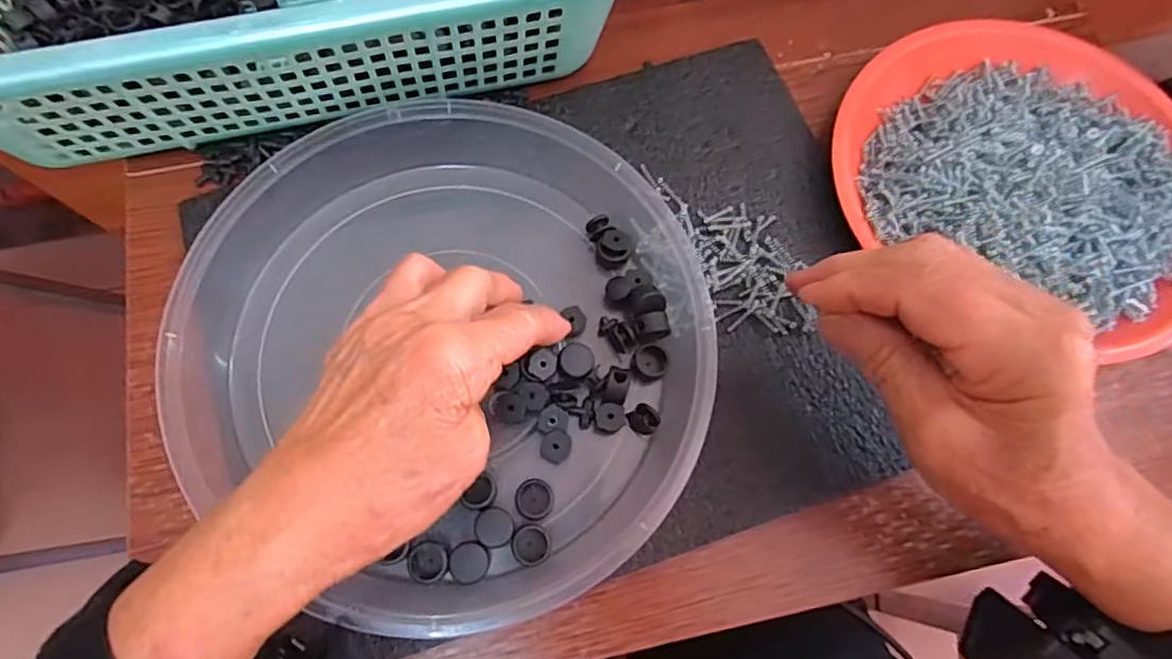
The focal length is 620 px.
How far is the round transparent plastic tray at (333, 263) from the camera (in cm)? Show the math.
Opposite edges: (156, 368), (717, 368)
Real span ≈ 26.7 cm
Span in the image = 717 − 156 = 561 px
Depth = focal length × real span ÷ span in the image = 620 × 26.7 ÷ 561 = 29.5 cm
